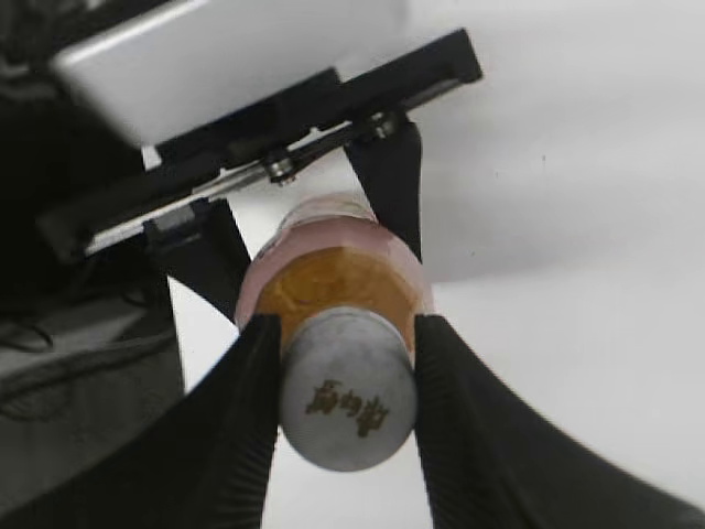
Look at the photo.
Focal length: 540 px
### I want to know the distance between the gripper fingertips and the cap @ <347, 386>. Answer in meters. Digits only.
0.018

